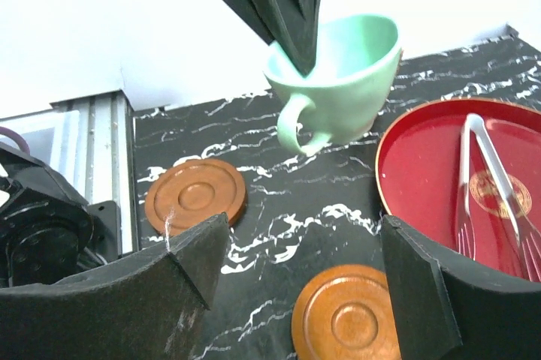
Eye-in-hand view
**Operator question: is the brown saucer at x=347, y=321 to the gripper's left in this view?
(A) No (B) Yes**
(A) No

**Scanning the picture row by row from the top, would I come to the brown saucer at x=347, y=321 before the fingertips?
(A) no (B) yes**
(A) no

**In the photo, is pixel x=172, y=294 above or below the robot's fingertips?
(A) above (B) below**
(B) below

